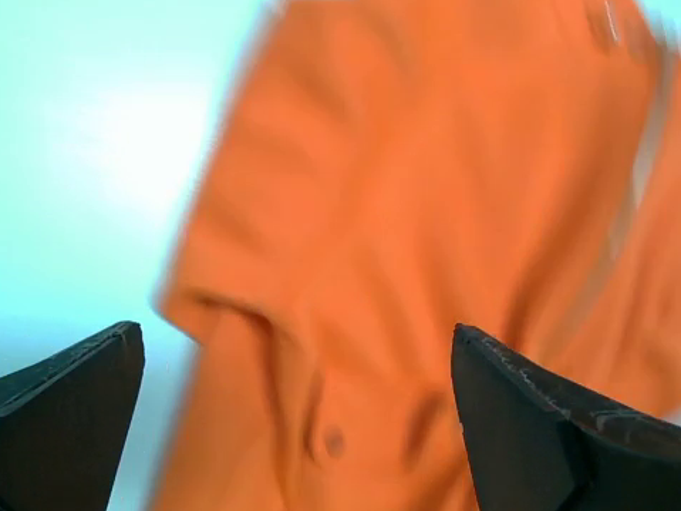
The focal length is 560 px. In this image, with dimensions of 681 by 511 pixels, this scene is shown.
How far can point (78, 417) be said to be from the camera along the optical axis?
4.20 inches

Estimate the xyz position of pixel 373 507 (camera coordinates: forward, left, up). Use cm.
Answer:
(40.1, -2.4, -18.3)

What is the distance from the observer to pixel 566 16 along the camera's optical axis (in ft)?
1.51

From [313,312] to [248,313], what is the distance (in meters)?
0.04

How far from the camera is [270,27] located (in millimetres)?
383

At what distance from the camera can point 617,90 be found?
19.18 inches

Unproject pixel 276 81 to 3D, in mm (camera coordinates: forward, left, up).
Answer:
(370, 42, 114)

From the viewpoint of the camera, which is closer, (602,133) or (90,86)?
(90,86)

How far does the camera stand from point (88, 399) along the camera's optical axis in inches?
4.38

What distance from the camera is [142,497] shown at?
370 mm

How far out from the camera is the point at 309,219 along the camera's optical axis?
14.55 inches

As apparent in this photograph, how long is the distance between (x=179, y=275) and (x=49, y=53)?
161 millimetres

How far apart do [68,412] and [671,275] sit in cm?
49.6

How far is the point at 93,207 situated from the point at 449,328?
26.6 cm

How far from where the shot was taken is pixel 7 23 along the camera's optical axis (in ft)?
1.10

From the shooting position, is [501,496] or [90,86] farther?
[90,86]

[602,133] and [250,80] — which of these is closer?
[250,80]

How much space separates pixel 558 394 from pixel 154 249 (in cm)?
32.1

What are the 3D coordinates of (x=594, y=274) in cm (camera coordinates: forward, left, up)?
(45.1, -20.2, -1.5)

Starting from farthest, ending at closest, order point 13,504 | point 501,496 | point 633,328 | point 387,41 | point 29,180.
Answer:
point 633,328 → point 387,41 → point 29,180 → point 501,496 → point 13,504

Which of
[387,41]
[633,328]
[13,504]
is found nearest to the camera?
[13,504]

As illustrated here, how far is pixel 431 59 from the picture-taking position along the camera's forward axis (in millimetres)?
410

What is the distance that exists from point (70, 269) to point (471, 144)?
0.978ft
